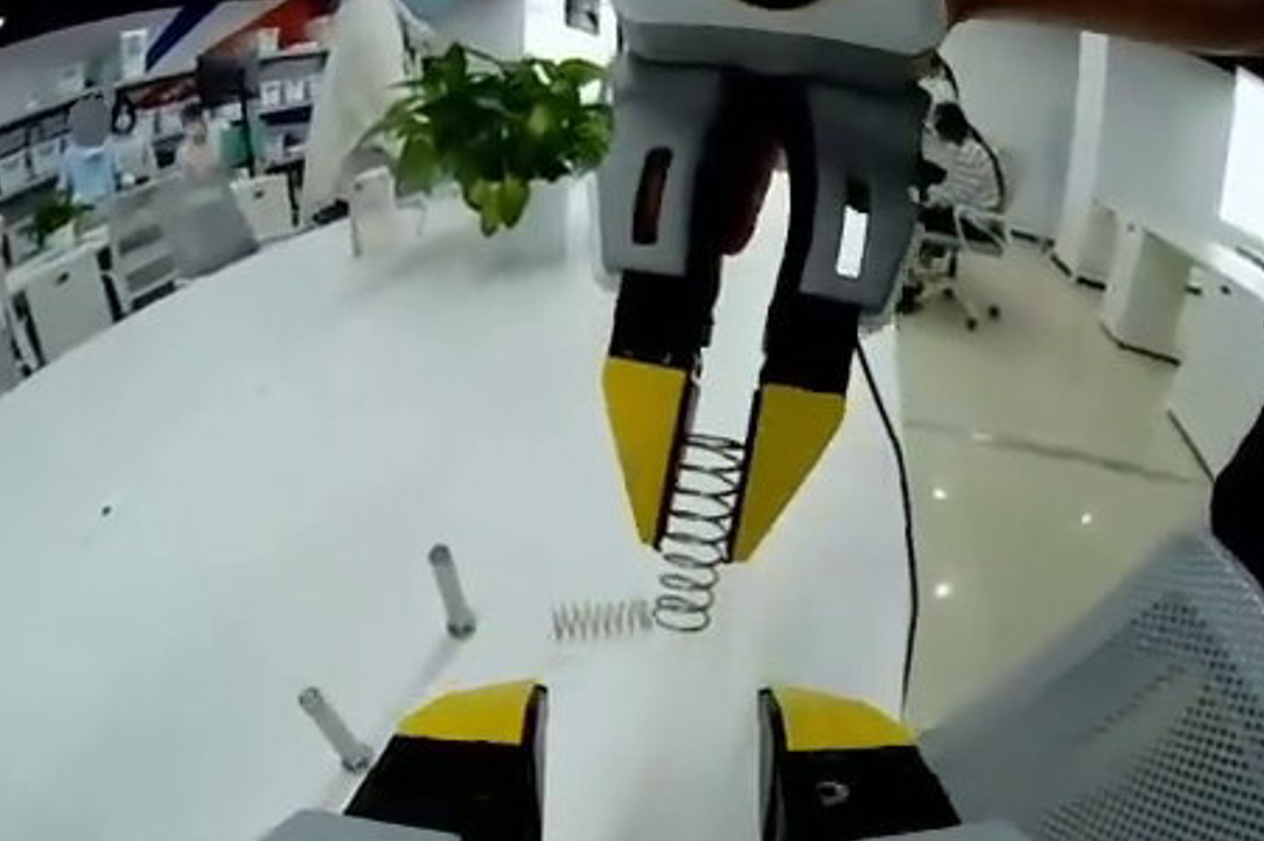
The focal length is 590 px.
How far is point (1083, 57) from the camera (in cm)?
311.0
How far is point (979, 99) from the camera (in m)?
4.013
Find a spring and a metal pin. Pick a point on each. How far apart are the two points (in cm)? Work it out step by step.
Spring: at (575, 618), depth ~ 30.1 cm
Metal pin: at (315, 702), depth ~ 18.2 cm
Gap in the image plane ~ 8.9 cm
Depth gap = 30.1 - 18.2 = 11.9 cm
Total distance = sqrt(gap in the image plane**2 + depth gap**2) = sqrt(8.9**2 + 11.9**2) = 14.9 cm
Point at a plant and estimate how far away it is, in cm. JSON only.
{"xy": [489, 124], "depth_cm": 67.5}
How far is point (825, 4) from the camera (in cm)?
10.0
